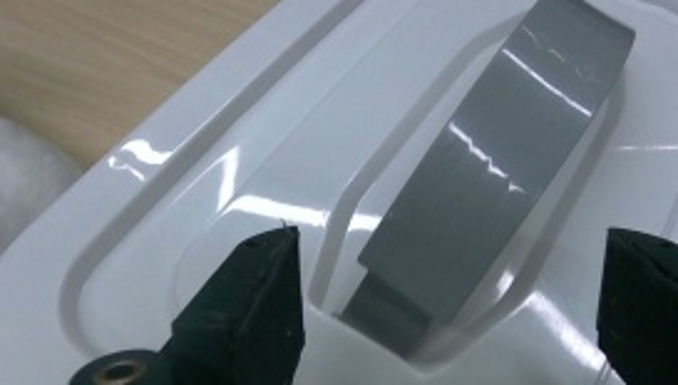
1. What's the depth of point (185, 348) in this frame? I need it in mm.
69 mm
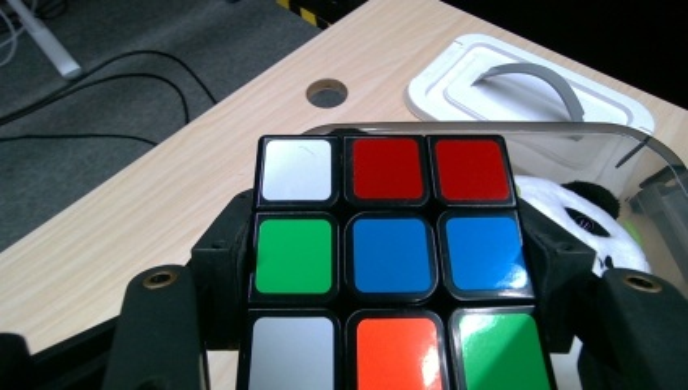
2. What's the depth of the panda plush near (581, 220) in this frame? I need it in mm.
202 mm
